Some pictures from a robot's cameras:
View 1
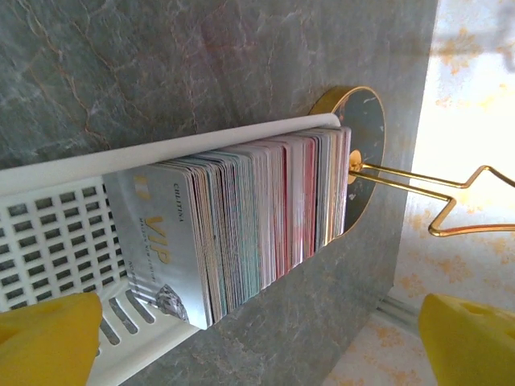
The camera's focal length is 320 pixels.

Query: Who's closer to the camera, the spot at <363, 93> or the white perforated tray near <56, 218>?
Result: white perforated tray near <56, 218>
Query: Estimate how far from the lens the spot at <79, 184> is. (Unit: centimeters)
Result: 14.6
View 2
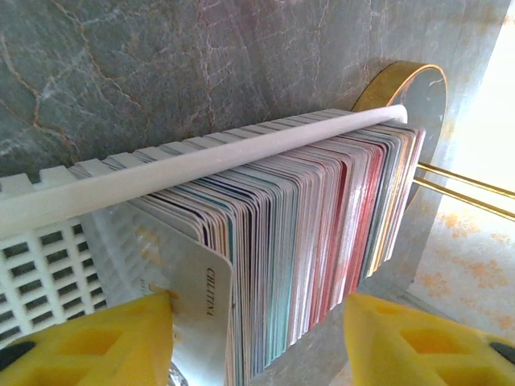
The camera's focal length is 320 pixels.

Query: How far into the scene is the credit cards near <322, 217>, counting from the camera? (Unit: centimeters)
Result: 11.2
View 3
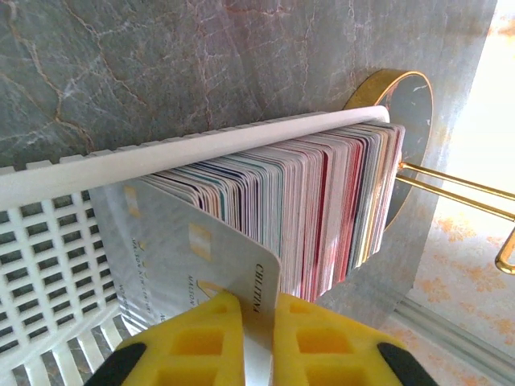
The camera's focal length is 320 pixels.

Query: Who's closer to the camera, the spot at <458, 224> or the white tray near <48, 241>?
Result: white tray near <48, 241>
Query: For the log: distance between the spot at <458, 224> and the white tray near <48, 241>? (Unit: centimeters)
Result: 56.3
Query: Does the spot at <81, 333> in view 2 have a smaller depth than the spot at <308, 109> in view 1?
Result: yes
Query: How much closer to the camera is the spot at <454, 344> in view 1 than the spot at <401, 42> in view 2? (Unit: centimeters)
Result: 14.1
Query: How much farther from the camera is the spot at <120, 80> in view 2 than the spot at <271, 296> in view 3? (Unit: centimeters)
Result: 2.4
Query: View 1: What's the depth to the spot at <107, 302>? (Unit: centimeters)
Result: 17.2
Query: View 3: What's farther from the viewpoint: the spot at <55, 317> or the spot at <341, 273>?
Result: spot at <341, 273>
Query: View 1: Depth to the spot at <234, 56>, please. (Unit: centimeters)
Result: 19.7
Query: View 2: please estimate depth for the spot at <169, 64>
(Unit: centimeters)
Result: 11.0
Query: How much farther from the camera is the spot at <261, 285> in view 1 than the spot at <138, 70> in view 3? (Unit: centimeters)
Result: 6.5
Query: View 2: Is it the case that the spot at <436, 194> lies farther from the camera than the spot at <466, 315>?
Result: no
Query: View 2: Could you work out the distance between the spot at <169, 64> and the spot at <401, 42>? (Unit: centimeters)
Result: 17.9
